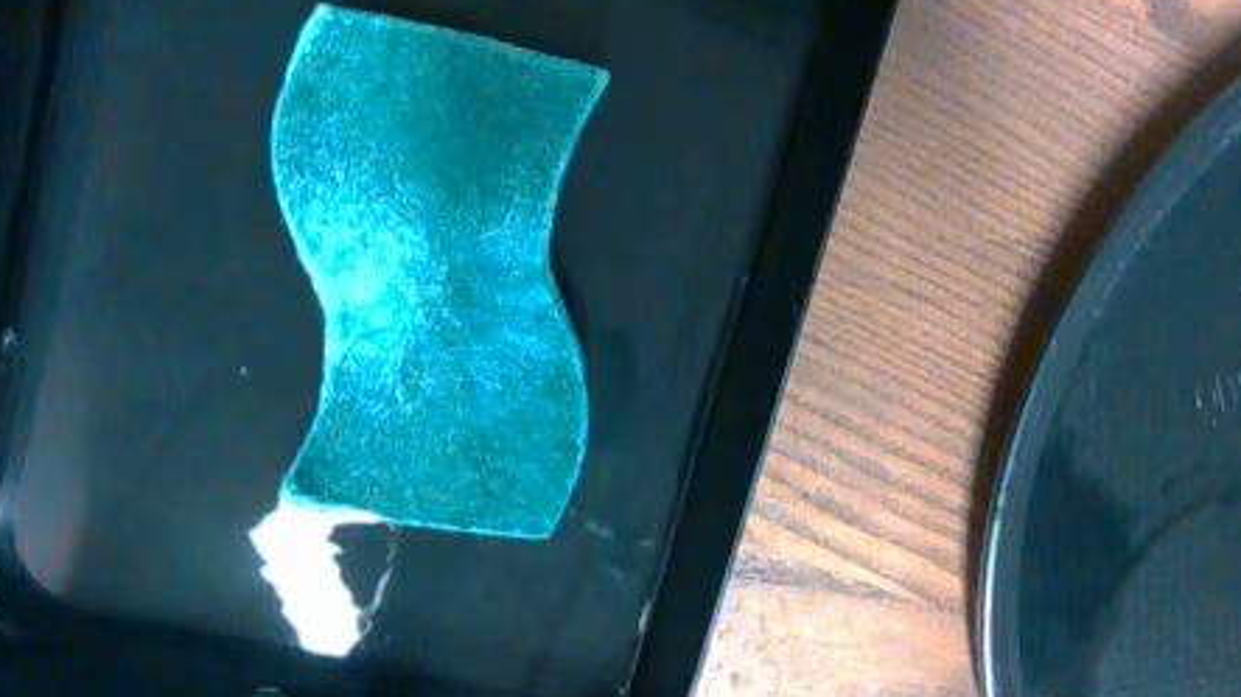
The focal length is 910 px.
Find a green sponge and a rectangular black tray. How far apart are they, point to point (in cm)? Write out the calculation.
Green sponge: pixel (427, 116), depth ≈ 20.3 cm
Rectangular black tray: pixel (91, 384), depth ≈ 22.3 cm
Offset in the image plane ≈ 10.6 cm
Depth offset = 22.3 − 20.3 = 2.0 cm
Total distance = √(offset in the image plane² + depth offset²) = √(10.6² + 2.0²) = 10.8 cm
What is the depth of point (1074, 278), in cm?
26.8
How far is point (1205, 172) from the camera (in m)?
0.262
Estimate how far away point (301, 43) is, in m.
0.200
